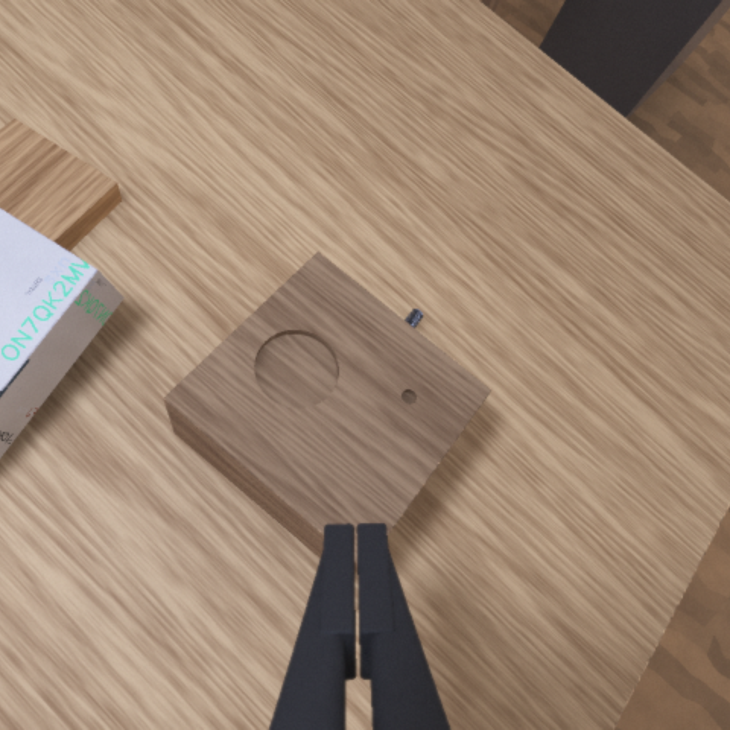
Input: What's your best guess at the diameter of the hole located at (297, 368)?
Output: about 3.7 cm
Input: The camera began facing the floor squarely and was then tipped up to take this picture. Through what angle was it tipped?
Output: about 26 degrees
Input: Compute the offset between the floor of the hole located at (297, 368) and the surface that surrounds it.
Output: about 0.5 cm
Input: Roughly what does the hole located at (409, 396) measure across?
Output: about 0.7 cm
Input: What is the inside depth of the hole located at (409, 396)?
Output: about 0.4 cm
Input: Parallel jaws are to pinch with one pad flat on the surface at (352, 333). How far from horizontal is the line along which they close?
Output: about 90 degrees
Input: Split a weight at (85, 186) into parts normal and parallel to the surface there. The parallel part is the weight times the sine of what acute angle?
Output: about 0 degrees
